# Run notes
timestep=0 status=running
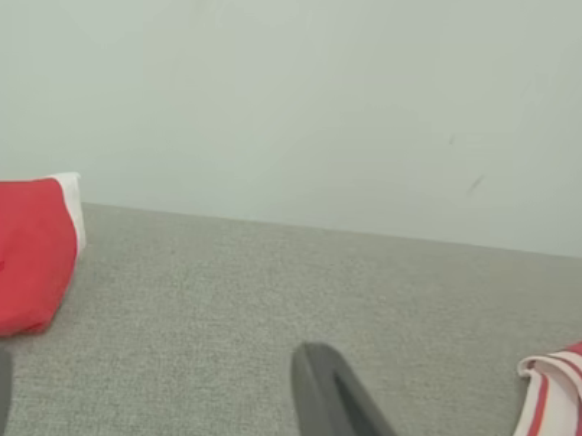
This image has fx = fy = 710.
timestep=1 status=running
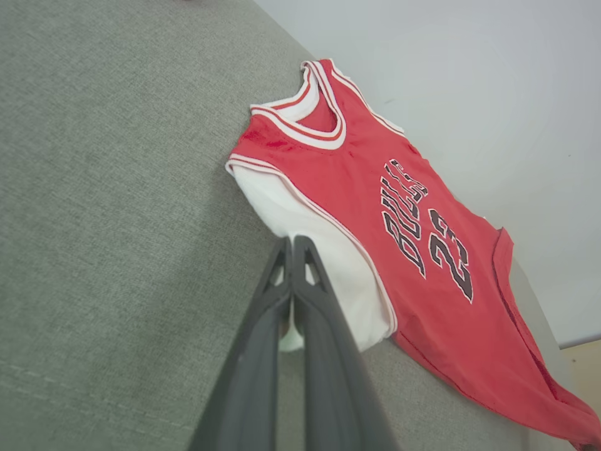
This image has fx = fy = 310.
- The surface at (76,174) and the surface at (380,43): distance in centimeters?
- Looks like 60.3 cm.
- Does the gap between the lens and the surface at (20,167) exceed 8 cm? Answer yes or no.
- Yes.
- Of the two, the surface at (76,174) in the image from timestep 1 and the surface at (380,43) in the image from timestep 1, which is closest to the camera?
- That's the surface at (76,174) in the image from timestep 1.
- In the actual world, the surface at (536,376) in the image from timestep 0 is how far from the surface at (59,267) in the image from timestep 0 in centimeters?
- It comes to 22.4 cm.
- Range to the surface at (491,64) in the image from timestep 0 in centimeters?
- 66.7 cm.
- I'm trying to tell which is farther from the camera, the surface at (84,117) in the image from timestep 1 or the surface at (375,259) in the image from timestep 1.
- The surface at (375,259) in the image from timestep 1 is farther.
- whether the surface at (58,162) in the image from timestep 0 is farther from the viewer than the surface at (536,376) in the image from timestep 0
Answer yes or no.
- Yes.
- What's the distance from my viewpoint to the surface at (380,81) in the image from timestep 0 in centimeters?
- Approximately 65.9 cm.
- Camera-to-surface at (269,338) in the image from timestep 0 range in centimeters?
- Roughly 33.6 cm from the viewpoint.
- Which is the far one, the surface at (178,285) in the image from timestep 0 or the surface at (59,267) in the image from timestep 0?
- That would be the surface at (178,285) in the image from timestep 0.
